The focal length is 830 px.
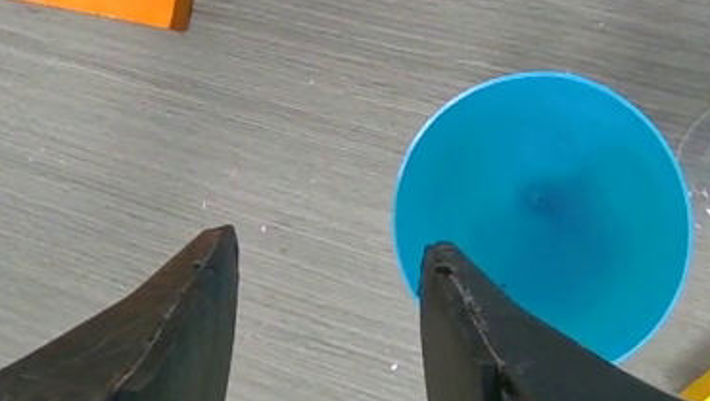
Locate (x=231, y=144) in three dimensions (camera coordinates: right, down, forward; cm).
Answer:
(-6.4, -2.9, 42.8)

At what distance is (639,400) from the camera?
8.0cm

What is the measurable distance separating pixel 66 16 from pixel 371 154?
0.187 metres

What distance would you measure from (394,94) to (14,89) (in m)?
0.217

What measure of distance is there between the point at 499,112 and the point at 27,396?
0.186 metres

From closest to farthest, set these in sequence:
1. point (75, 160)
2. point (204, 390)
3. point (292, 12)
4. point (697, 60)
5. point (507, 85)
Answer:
point (204, 390) → point (507, 85) → point (697, 60) → point (292, 12) → point (75, 160)

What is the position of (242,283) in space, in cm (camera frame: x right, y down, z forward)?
(-5.9, 4.2, 43.2)

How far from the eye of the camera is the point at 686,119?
37.2cm

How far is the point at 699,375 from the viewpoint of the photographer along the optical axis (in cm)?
37.9

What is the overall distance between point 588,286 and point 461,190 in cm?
4.9

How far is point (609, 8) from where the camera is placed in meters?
0.377

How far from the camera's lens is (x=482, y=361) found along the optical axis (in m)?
0.091

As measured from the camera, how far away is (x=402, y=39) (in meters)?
0.402

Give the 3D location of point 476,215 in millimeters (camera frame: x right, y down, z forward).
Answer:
(38, 5, 265)

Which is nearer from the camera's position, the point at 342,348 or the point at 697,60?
the point at 697,60

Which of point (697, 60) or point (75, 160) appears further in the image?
point (75, 160)

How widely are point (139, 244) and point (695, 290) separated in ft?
0.913

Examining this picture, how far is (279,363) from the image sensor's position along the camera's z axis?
43.0 cm

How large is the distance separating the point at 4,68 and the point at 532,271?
0.333m

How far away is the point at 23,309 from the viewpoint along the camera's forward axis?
1.530 feet

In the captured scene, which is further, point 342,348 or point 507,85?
point 342,348

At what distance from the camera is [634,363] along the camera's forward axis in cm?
38.6

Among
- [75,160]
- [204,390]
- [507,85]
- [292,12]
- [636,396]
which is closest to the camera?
[636,396]
